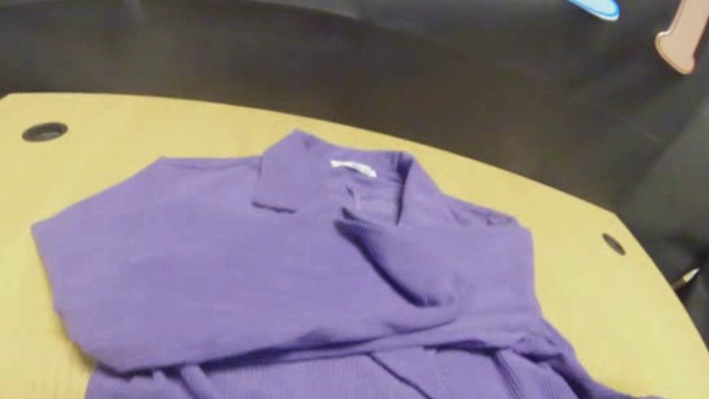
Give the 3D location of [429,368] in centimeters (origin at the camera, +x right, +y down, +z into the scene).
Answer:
(5.7, 13.0, 26.5)

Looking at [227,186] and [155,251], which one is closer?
[155,251]

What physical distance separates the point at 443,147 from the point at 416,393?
51.9 centimetres

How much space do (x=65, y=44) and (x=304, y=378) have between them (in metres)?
0.664

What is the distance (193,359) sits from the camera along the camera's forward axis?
19.3cm

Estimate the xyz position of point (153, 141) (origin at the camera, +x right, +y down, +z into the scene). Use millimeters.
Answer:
(-233, -89, 451)

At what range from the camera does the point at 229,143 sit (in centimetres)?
49.0

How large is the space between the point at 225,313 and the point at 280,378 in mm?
60

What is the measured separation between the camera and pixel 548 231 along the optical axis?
567mm

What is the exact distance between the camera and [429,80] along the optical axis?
61.6 cm

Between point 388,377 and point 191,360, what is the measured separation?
132 millimetres

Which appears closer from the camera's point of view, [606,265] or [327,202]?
[327,202]

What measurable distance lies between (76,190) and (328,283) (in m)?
0.261

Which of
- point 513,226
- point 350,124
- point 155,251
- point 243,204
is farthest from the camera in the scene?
point 350,124

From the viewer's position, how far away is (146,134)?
1.516ft

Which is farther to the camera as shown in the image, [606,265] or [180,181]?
[606,265]

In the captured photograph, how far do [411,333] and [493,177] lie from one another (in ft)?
1.530

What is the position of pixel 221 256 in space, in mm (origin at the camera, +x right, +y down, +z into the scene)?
(-90, 42, 266)

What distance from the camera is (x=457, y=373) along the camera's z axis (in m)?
0.275

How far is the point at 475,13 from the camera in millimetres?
545

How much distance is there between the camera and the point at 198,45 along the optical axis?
1.802ft

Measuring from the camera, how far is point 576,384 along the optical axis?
0.950 ft

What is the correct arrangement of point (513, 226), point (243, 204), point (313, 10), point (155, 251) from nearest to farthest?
point (155, 251), point (243, 204), point (513, 226), point (313, 10)
